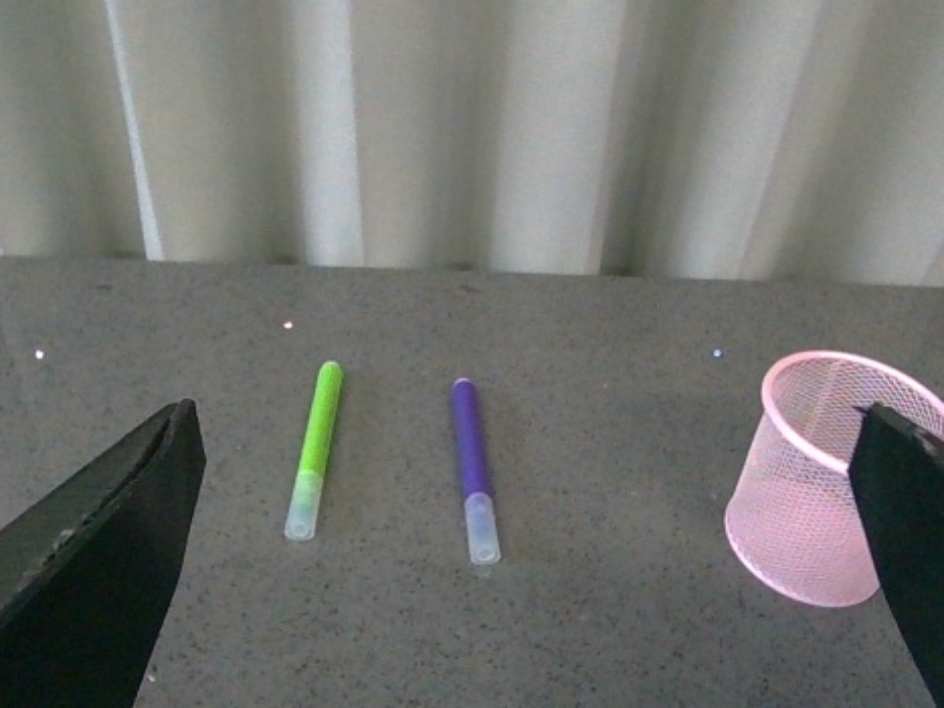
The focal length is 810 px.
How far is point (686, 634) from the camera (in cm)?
38.4
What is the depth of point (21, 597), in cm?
6.6
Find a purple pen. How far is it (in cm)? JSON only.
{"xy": [474, 464], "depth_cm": 46.3}
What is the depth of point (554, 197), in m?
0.62
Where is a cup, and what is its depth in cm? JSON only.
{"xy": [825, 476], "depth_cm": 35.7}
